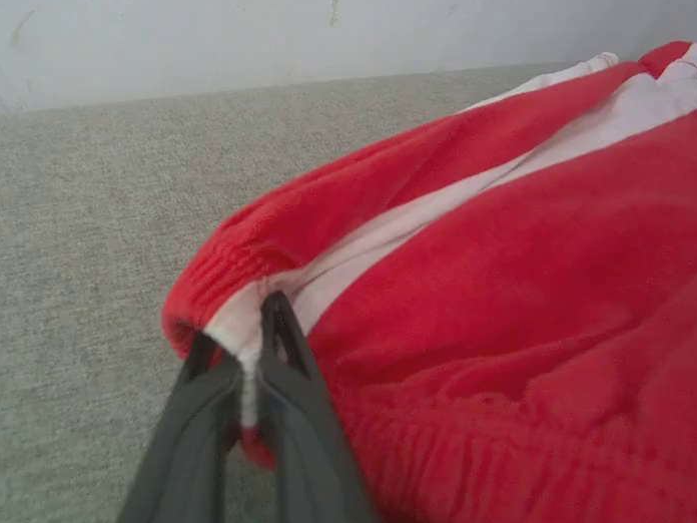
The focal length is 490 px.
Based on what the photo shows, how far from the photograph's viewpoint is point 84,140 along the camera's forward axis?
7.89 inches

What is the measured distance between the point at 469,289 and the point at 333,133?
4.20 inches

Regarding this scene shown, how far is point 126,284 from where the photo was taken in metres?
0.14

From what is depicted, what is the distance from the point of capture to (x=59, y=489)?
0.10 m

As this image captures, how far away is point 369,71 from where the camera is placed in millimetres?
432

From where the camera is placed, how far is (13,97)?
31.5 centimetres

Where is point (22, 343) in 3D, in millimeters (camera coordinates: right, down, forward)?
(-86, 22, 120)

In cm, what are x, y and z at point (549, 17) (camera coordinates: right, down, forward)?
(18.3, -22.4, 46.7)

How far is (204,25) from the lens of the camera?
0.35 m

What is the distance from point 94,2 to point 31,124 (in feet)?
0.48

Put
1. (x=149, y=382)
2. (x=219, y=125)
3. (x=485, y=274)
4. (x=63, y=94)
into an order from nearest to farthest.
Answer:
(x=149, y=382) < (x=485, y=274) < (x=219, y=125) < (x=63, y=94)

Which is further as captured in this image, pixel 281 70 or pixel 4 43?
pixel 281 70

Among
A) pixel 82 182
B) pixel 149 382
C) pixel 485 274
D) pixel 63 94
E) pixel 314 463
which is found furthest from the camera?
pixel 63 94

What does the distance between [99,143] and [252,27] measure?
0.699ft

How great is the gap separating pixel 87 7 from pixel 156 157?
0.20 meters

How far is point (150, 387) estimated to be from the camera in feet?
0.38

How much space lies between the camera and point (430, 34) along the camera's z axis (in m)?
0.43

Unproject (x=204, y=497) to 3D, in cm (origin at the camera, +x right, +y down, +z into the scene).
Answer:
(-1.8, 3.0, 6.1)

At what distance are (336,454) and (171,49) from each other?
1.192 feet

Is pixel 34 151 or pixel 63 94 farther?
pixel 63 94

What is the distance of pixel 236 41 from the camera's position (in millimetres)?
366

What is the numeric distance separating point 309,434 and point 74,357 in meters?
0.08

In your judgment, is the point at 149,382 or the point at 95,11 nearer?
the point at 149,382
